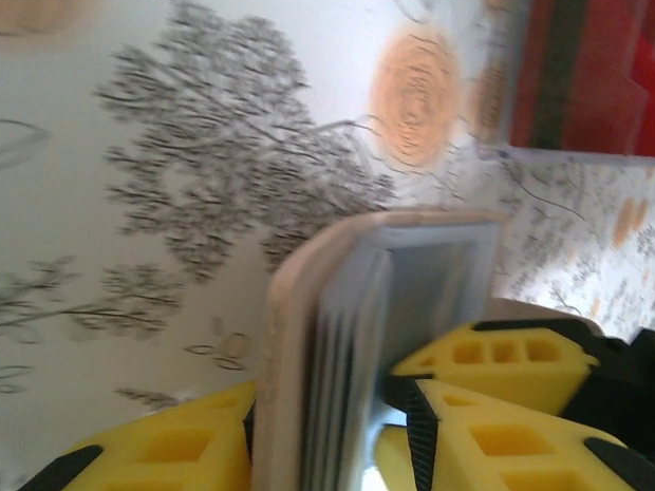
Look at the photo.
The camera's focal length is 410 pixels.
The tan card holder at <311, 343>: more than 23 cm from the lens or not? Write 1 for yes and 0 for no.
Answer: 0
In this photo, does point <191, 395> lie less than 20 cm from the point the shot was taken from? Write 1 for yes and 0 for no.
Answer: 1
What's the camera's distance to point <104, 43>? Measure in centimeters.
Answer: 7.4 cm.
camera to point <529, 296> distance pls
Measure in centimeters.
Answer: 22.3 cm.
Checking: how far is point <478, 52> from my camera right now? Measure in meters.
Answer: 0.142 m.
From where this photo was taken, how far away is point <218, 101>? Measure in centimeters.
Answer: 8.9 cm.
